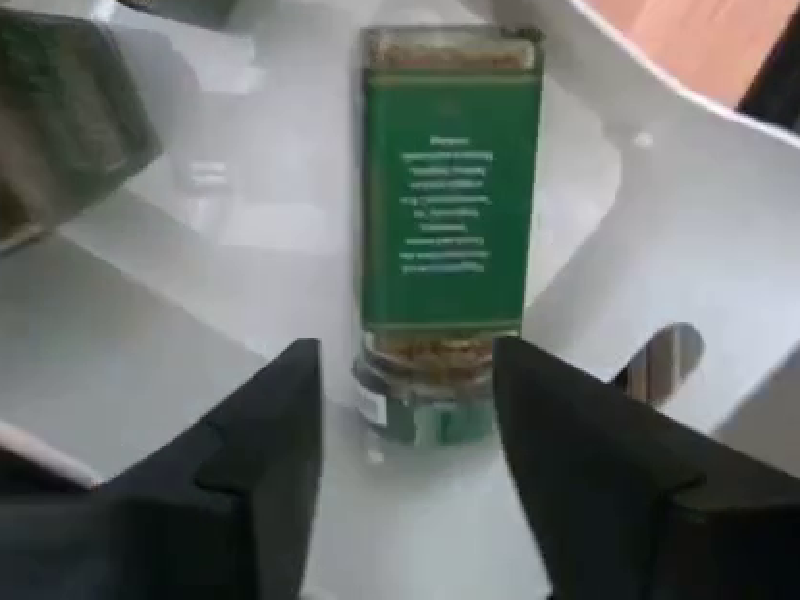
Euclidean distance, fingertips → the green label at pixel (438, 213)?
5.7 cm
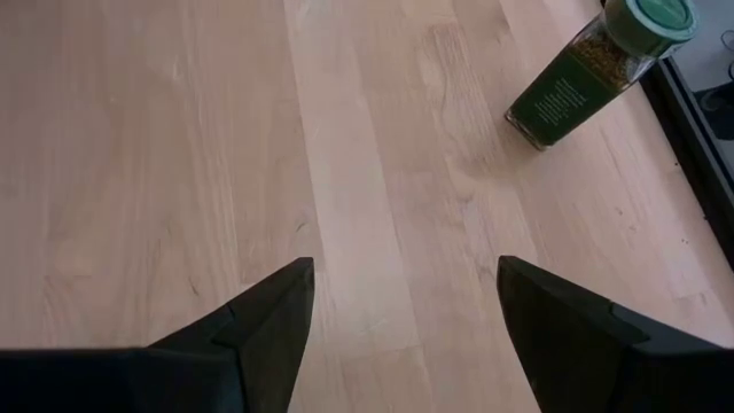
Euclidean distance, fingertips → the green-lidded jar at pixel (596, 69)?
18.3 cm
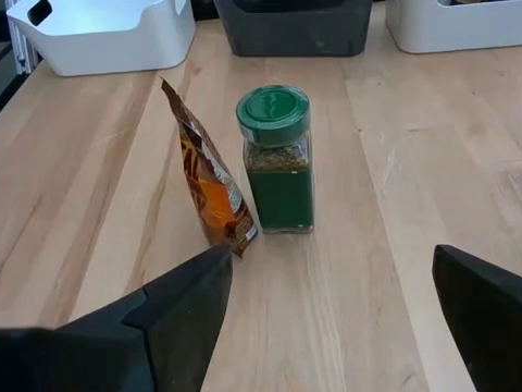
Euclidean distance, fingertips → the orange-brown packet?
12.2 cm
